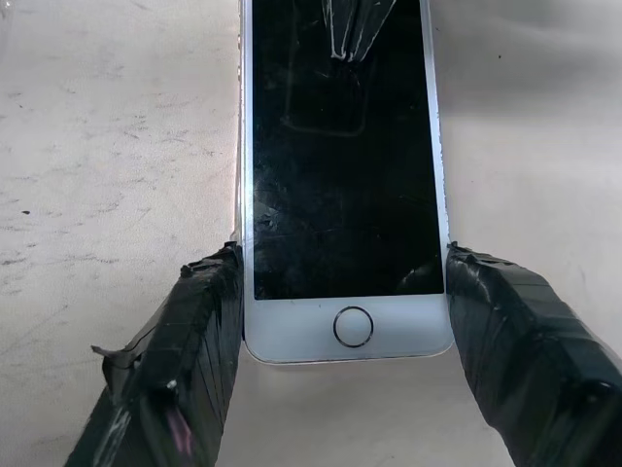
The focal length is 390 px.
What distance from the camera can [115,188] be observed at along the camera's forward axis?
10.6 cm

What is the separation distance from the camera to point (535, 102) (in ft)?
0.434

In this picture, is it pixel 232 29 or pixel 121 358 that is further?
pixel 232 29

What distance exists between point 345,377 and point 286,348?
21 millimetres

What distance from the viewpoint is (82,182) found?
0.343 feet

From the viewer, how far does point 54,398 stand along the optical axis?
0.097 m

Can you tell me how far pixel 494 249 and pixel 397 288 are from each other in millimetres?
42

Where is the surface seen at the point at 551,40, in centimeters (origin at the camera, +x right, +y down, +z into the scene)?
(8.9, -7.0, 13.7)

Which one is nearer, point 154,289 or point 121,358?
point 121,358

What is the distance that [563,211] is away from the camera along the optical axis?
12.7 cm

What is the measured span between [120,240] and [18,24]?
68 millimetres

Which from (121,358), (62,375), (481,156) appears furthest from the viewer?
(481,156)

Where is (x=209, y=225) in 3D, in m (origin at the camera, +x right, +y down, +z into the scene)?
(-0.027, -0.002, 0.108)

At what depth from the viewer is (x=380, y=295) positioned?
0.328 feet

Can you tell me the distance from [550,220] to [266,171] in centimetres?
9.4

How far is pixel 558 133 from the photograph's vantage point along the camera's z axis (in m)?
0.132

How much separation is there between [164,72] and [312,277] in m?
0.074

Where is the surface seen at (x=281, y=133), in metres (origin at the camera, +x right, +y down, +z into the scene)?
(-0.007, -0.028, 0.107)

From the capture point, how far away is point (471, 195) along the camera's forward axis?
4.82 inches

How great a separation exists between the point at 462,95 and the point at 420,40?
0.026 metres

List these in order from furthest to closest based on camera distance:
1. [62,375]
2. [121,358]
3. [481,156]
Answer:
[481,156] > [62,375] > [121,358]

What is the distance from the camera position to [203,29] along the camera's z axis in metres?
0.115
